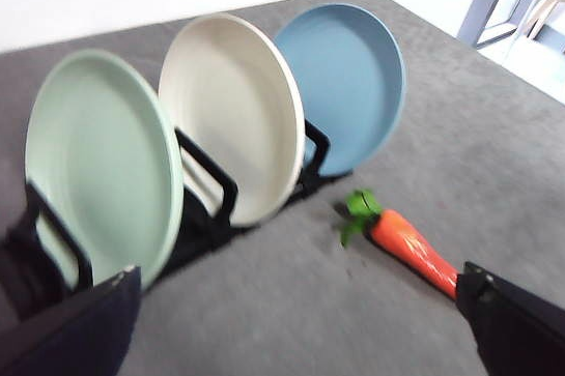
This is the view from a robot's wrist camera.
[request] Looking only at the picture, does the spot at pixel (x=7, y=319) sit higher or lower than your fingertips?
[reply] lower
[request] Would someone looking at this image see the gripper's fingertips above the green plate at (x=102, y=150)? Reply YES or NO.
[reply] NO
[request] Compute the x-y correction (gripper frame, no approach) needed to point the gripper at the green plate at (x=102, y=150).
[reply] left 177 mm; down 46 mm
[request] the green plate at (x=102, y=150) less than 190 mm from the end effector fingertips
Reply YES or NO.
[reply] NO
